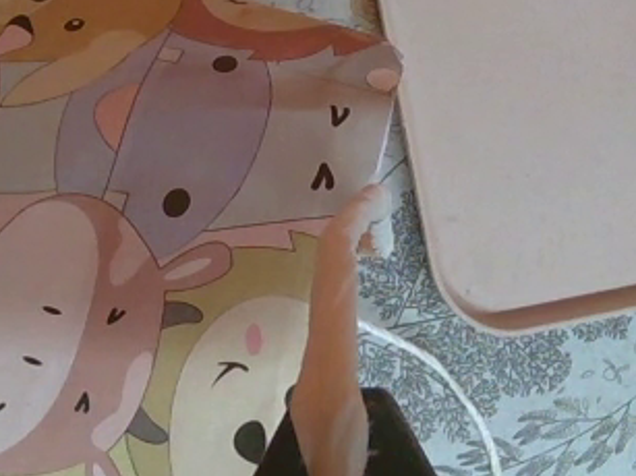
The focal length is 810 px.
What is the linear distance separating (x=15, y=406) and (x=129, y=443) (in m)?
0.022

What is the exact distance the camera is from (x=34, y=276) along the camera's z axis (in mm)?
155

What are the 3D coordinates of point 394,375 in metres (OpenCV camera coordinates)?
(0.033, 0.058, 0.353)

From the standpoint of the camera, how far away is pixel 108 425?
151 millimetres

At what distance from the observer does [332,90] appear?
16.6cm

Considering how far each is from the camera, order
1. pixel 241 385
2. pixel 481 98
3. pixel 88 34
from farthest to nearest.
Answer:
1. pixel 481 98
2. pixel 88 34
3. pixel 241 385

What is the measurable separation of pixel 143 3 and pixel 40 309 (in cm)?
7.0

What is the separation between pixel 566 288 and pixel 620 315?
0.029 meters

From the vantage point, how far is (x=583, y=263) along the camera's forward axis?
367mm

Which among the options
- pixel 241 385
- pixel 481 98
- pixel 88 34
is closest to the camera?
pixel 241 385

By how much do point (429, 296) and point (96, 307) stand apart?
0.733ft

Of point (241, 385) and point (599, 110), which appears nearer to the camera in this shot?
point (241, 385)

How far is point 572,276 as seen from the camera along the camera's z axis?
366 mm

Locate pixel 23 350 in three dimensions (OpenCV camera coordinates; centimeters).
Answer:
(-5.4, 2.1, 15.3)

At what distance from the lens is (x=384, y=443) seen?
78 mm

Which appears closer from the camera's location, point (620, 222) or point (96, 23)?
point (96, 23)

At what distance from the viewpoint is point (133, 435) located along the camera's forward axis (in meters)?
0.151

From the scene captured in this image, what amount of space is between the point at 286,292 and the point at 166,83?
51 millimetres

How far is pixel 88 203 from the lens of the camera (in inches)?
6.26

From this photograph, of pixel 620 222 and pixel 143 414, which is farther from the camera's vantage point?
pixel 620 222

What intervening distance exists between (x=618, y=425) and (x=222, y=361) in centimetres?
27.1

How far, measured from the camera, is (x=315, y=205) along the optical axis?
15.6 centimetres

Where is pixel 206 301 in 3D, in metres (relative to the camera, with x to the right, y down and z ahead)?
(-0.021, 0.011, 0.153)
